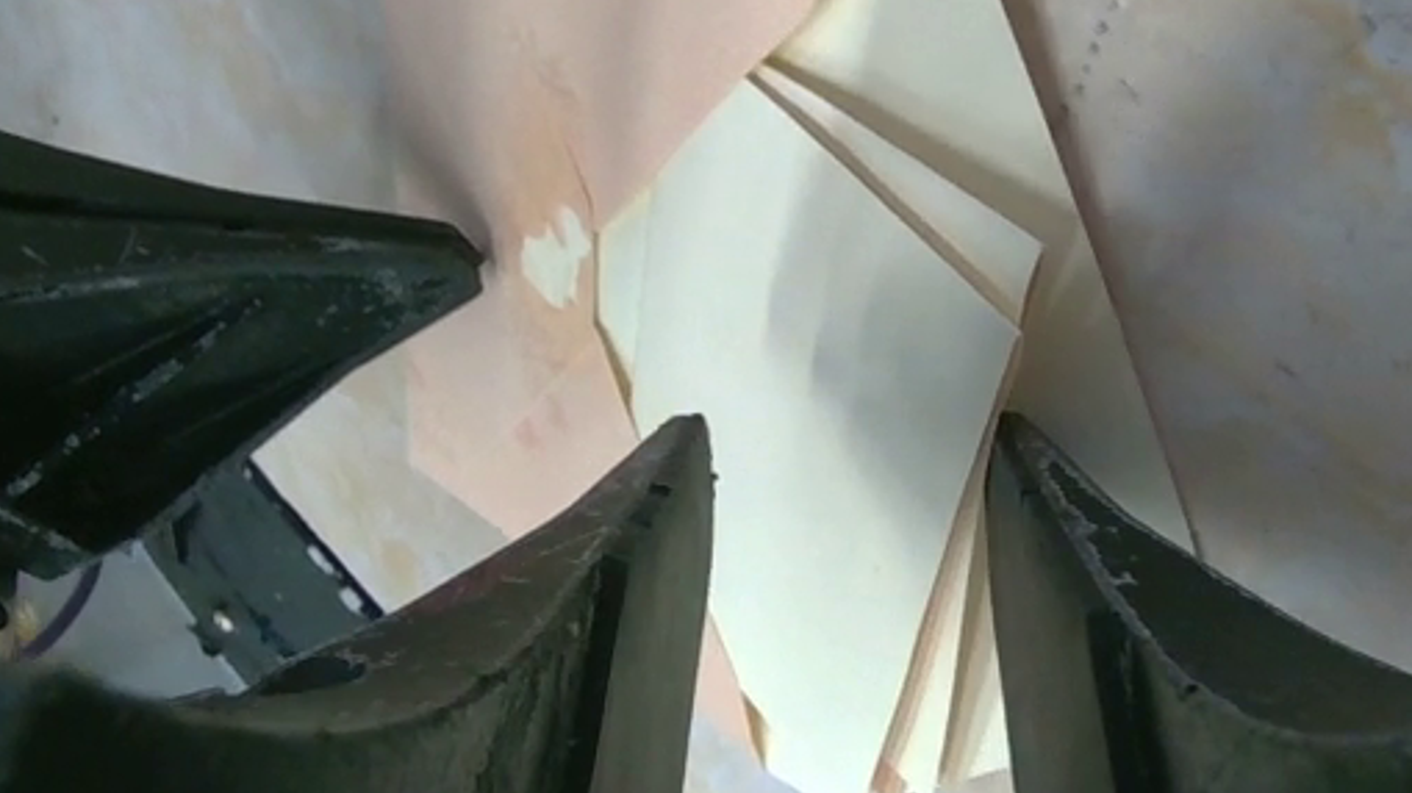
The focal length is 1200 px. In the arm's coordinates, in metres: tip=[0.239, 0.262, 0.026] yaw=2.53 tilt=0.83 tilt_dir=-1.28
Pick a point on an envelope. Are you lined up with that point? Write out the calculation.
Envelope: pixel (719, 112)
Where the gripper would land if it went straight down: (906, 403)
Error right in the picture ≈ -0.033 m
Error up in the picture ≈ 0.033 m
Picture right, in the arm's axes = (cos(yaw), sin(yaw)) = (cos(2.53), sin(2.53)) = (-0.819, 0.574)
Picture up, in the arm's axes = (-sin(yaw), cos(yaw)) = (-0.574, -0.819)
Move = error right × picture right + error up × picture up = -0.033 × (-0.819, 0.574) + 0.033 × (-0.574, -0.819) = (0.008, -0.046) m
Goal = tip + move = (0.239, 0.262) + (0.008, -0.046) = (0.247, 0.216) m
Distance to move = √(0.008² + (-0.046)²) = 0.047 m
Lined up (within 0.02 m)? 0.047 ≥ 0.02, so no
